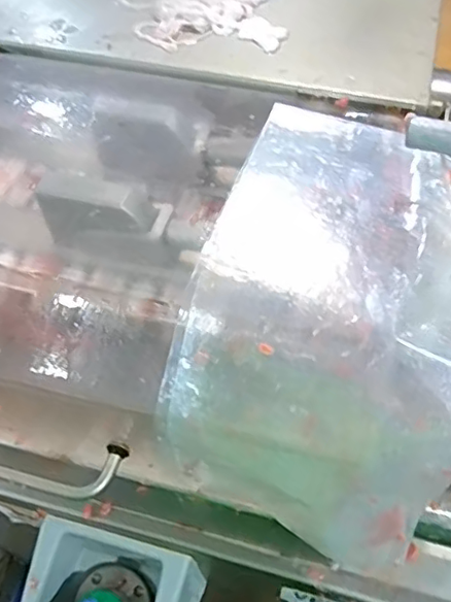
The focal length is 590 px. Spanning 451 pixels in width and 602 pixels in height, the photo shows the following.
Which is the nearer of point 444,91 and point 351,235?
point 351,235

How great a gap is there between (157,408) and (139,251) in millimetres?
132

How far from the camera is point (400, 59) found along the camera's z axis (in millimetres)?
557

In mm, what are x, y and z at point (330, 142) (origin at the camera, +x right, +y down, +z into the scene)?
(77, -116, 423)

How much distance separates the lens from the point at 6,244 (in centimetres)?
50.9

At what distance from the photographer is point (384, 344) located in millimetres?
338

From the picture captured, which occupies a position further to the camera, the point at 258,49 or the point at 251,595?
the point at 251,595

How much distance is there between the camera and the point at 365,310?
1.135 feet

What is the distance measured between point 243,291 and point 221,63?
30.0cm

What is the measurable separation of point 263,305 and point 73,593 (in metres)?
0.425

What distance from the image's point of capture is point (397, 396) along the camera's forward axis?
0.336 m

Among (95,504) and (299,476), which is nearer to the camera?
(299,476)

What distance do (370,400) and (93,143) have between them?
345 millimetres

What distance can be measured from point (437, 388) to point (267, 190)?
167 millimetres

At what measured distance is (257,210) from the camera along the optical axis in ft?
1.263

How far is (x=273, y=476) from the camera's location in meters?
0.376

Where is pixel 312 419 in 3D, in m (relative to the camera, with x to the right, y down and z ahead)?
(0.052, 0.070, 0.354)

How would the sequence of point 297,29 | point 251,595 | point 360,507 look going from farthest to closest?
1. point 251,595
2. point 297,29
3. point 360,507

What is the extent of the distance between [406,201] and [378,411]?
5.79 inches

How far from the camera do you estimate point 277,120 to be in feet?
1.440

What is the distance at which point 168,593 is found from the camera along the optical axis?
1.816ft

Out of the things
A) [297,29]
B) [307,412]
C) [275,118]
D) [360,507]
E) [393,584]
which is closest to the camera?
[307,412]

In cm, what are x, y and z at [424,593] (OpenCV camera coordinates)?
(17.6, 25.6, 52.4)
